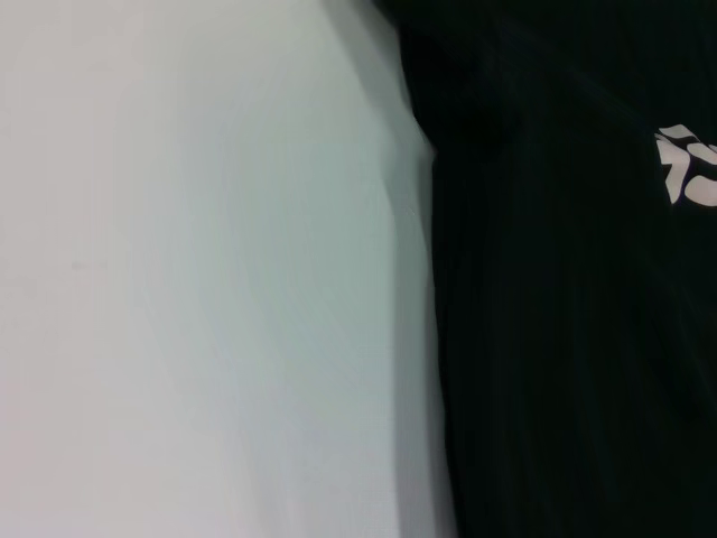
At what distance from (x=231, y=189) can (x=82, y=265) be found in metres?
0.054

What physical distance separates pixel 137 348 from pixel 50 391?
0.94 inches

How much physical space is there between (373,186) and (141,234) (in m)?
0.090

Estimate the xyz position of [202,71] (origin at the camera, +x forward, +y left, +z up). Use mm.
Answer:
(232, 50, 69)

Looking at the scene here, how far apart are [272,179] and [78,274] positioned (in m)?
0.072

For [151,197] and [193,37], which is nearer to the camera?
[151,197]

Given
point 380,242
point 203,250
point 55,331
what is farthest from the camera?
point 380,242

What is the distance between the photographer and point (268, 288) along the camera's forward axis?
21.4 cm

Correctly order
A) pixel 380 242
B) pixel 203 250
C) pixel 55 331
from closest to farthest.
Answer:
pixel 55 331, pixel 203 250, pixel 380 242

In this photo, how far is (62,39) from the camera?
0.689 feet

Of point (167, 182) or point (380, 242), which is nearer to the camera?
point (167, 182)

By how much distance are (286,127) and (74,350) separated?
0.108 m

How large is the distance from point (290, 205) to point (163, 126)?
4.8 cm

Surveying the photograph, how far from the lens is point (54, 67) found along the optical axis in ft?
0.672

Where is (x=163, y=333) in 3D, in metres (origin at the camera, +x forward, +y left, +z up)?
(0.191, 0.052, -0.017)

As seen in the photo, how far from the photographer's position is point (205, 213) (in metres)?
0.211

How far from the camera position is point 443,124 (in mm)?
283

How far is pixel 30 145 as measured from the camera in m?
0.192

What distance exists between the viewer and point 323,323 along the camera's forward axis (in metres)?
0.220

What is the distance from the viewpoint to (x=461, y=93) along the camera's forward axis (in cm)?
28.8

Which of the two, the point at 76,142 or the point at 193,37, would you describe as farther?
the point at 193,37

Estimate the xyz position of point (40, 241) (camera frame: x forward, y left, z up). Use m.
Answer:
(0.183, 0.083, 0.009)

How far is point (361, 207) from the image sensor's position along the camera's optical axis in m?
0.245
